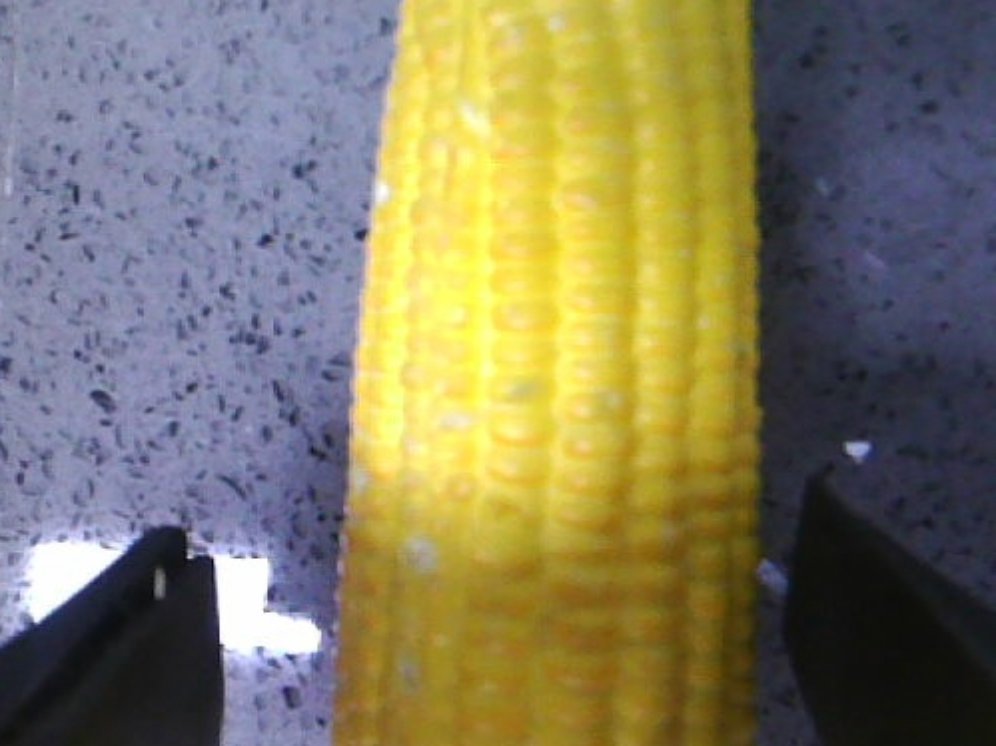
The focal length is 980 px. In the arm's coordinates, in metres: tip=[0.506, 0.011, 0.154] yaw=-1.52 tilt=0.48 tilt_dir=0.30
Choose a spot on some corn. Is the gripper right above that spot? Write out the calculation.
Corn: at (555, 366)
Going straight down, the gripper lands at: (503, 591)
Offset right in the picture ≈ 0.008 m
Offset up in the picture ≈ 0.026 m
Picture right, in the arm's axes = (cos(yaw), sin(yaw)) = (cos(-1.52), sin(-1.52)) = (0.051, -0.999)
Picture up, in the arm's axes = (-sin(yaw), cos(yaw)) = (0.999, 0.051)
Move = offset right * picture right + offset up * picture up = 0.008 * (0.051, -0.999) + 0.026 * (0.999, 0.051) = (0.026, -0.007) m
Target = tip + move = (0.506, 0.011) + (0.026, -0.007) = (0.532, 0.004) m
Length of the move = sqrt(0.026^2 + (-0.007)^2) = 0.027 m
Lined up (within 0.02 m)? 0.027 >= 0.02, so no
